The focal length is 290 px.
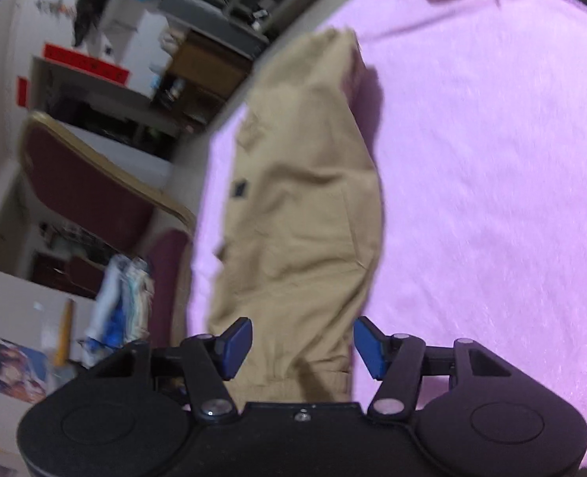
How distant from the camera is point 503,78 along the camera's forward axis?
168 millimetres

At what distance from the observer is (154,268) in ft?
1.985

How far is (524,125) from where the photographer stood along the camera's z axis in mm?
151

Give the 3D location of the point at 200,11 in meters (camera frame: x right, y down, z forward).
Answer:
(-0.692, -1.667, 1.586)

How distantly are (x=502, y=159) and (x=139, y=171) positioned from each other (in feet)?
12.336

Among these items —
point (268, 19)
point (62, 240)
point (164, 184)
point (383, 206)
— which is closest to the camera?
point (383, 206)

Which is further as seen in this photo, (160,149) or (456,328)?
(160,149)

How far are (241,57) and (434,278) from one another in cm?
237.4

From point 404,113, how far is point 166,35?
232.9cm

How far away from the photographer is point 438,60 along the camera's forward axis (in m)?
0.228

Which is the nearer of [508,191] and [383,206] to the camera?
[508,191]

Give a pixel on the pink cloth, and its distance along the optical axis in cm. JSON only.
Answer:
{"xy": [495, 178], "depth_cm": 16.5}

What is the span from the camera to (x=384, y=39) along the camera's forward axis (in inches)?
11.86

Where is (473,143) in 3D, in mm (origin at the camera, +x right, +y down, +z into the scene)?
(136, -74, 185)

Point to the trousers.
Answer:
[302,202]

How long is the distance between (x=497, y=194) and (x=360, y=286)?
119 mm

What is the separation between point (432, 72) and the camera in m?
0.231

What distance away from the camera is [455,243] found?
0.591ft

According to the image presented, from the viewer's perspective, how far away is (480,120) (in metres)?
0.182
